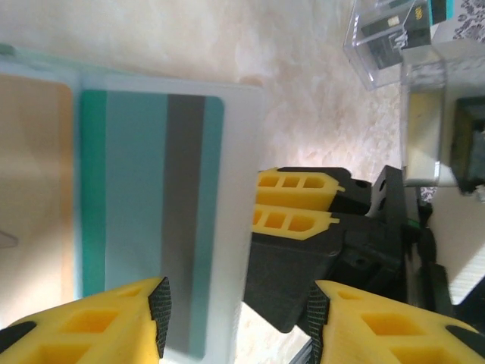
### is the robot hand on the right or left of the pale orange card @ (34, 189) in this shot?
right

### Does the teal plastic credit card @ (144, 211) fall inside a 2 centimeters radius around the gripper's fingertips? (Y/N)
N

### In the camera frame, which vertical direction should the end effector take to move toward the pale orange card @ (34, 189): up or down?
up

